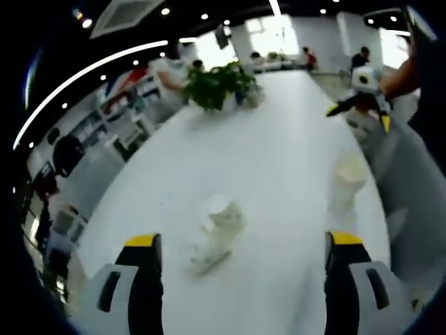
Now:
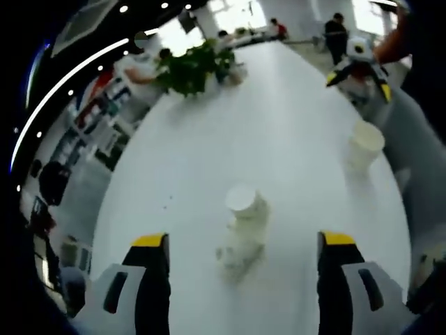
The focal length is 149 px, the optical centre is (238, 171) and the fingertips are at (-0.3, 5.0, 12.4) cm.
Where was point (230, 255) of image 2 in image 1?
[194, 251]
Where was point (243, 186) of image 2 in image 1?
[226, 195]
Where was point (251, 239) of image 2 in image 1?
[219, 242]
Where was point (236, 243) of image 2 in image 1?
[202, 242]
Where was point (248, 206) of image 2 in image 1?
[220, 212]
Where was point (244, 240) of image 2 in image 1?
[211, 240]
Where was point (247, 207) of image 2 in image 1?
[218, 213]
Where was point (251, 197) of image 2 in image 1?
[225, 205]
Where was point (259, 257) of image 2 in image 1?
[226, 260]
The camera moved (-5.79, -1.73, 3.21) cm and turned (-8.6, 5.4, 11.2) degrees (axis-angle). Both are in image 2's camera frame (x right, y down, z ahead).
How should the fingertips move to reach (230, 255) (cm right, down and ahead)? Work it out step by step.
In image 1: (194, 251)
Lens distortion: large, but it has little effect on this depth
Without the rotation = (194, 251) rotated by (8.6, -5.4, -11.2) degrees = (196, 234)
Shift in x = 196 − 230 = -34 px
Pixels from centre = 196 − 238 = -42 px
Depth = (focal length × move right − pixels from centre × move ahead) / shift = (149 × (-5.79) − (-42) × 3.21) / (-34) = (-862.71 − (-134.82)) / (-34) = -727.89 / (-34) = 21.4 cm
Right of the camera ≈ -1.3 cm
Down from the camera ≈ 13.7 cm
Offset = (right, down, depth) − fingertips = (-1.3, 13.7, 21.4) − (-0.3, 5.0, 12.4) = (-1.0, 8.7, 9.0) cm
Would closing now pinch that exact spot? no
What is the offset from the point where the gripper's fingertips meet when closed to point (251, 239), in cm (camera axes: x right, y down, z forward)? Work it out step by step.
In image 1: (219, 242)
Lens distortion: small
Without the rotation = (219, 242) rotated by (8.6, -5.4, -11.2) degrees = (218, 220)
Shift in x = 218 − 251 = -33 px
Pixels from centre = 218 − 238 = -20 px
Depth = (focal length × move right − pixels from centre × move ahead) / shift = (149 × (-5.79) − (-20) × 3.21) / (-33) = (-862.71 − (-64.2)) / (-33) = -798.51 / (-33) = 24.2 cm
Right of the camera ≈ 2.3 cm
Down from the camera ≈ 11.8 cm
Offset = (right, down, depth) − fingertips = (2.3, 11.8, 24.2) − (-0.3, 5.0, 12.4) = (2.6, 6.8, 11.8) cm
Would closing now pinch that exact spot? no
